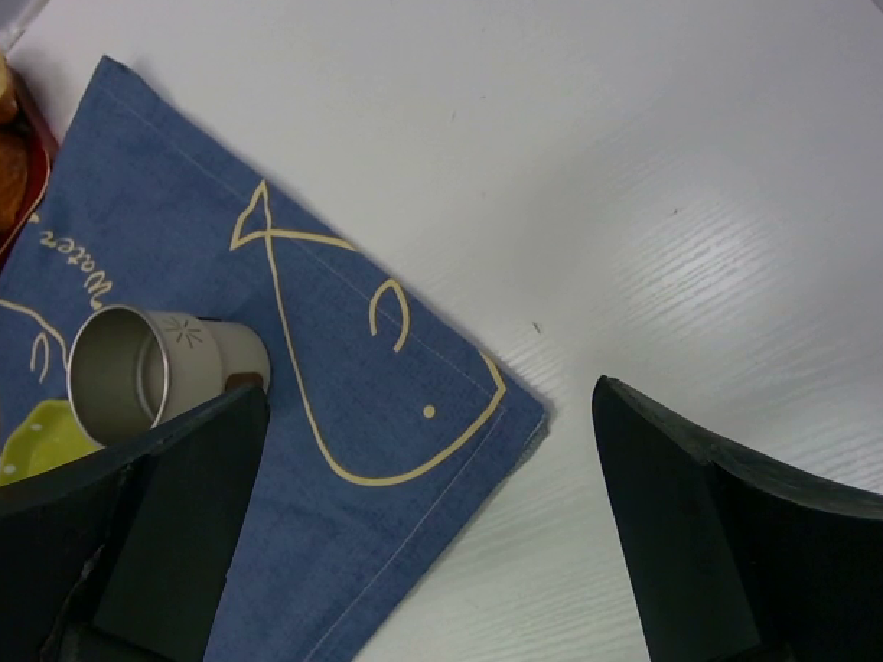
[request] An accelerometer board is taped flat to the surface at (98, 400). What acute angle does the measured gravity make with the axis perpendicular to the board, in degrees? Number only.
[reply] 83
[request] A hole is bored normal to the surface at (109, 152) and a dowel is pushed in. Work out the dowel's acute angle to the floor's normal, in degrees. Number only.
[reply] 8
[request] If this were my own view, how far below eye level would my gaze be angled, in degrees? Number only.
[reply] 65
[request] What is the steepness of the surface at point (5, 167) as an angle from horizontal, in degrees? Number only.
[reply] 72
